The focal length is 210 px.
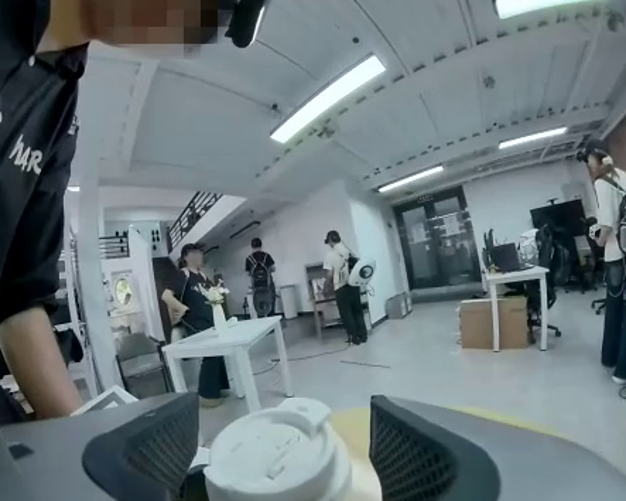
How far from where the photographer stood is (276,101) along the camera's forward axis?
7.309 ft

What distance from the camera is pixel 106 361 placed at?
1.477m

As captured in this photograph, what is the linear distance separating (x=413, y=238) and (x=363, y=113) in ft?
11.963

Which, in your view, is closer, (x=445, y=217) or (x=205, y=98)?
(x=205, y=98)

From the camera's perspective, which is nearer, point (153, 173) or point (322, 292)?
point (153, 173)

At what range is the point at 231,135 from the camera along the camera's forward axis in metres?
2.543

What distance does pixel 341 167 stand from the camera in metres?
4.298

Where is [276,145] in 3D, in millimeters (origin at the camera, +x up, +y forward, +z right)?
(1575, 3078, -506)

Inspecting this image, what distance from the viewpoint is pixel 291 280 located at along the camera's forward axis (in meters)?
4.701

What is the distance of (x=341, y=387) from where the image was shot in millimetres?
1701

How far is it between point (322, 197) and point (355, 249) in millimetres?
1213

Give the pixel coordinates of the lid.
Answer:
(272, 455)

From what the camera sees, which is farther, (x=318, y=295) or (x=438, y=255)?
(x=438, y=255)

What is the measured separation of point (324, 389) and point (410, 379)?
2.576 feet

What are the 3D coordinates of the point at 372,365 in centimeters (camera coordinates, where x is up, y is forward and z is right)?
(-117.2, 201.3, 65.2)

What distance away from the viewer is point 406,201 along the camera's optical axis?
5640 millimetres

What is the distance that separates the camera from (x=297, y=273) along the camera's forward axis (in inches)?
181.04

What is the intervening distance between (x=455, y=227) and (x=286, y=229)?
409.4cm
